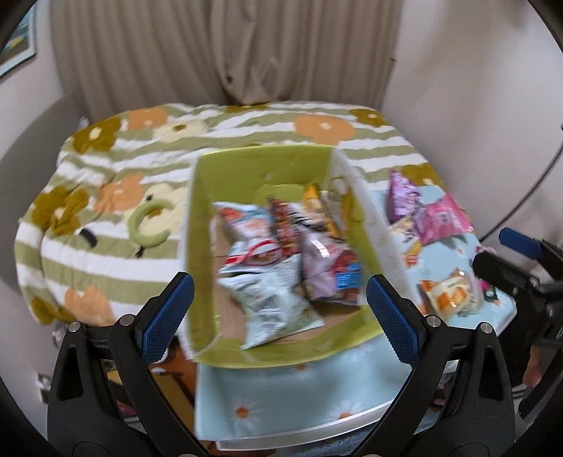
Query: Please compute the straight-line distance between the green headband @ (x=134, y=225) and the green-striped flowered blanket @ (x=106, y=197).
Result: approx 24.1 centimeters
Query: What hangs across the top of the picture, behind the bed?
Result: A beige curtain
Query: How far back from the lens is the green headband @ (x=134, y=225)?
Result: That's 56.5 centimeters.
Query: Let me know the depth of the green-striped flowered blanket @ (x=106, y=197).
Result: Estimated at 62.4 centimeters.
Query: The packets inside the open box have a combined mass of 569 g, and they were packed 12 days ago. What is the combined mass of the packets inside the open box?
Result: The packets inside the open box have a combined mass of 569 g.
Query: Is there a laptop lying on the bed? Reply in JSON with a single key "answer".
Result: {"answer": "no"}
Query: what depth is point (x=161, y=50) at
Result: 72.8 centimeters, roughly.
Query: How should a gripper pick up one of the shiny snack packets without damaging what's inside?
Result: Pinch it lightly by a sealed edge so that the contents aren't crushed.
